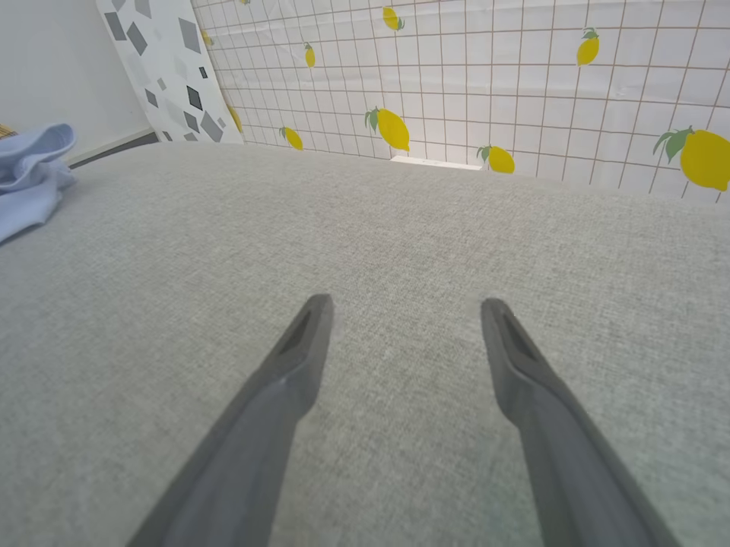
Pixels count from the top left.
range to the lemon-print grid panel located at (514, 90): 25.7 inches
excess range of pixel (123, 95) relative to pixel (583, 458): 67.0 inches
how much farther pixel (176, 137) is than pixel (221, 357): 50.9 inches
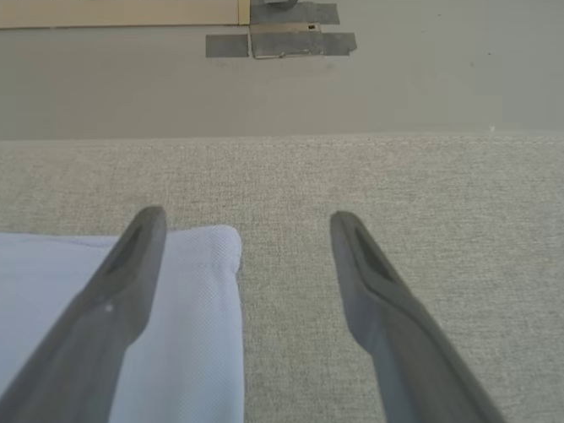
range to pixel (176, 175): 8.1 inches
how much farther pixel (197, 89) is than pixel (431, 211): 17.2 inches
